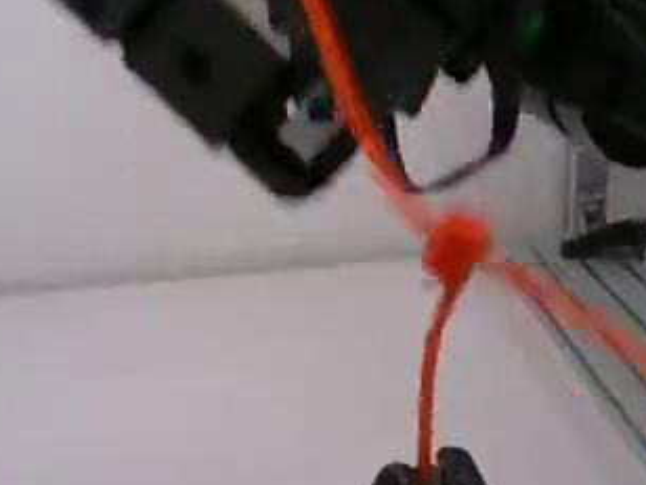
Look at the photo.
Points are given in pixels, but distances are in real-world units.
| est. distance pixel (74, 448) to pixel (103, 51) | 39 cm. |
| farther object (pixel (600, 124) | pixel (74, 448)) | Pixel (74, 448). |
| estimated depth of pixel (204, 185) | 89 cm. |
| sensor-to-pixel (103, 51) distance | 83 cm. |
